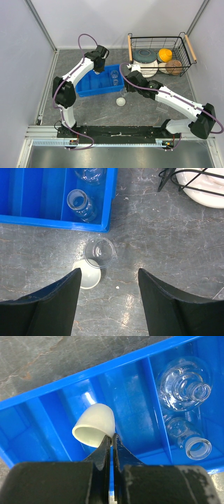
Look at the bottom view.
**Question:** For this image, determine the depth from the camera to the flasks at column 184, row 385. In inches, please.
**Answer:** 6.8 in

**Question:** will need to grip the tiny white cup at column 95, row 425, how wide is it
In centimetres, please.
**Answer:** 4.0 cm

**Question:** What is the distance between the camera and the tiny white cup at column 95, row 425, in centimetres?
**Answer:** 13.1 cm

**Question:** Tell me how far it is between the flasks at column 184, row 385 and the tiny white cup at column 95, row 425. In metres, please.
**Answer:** 0.126 m

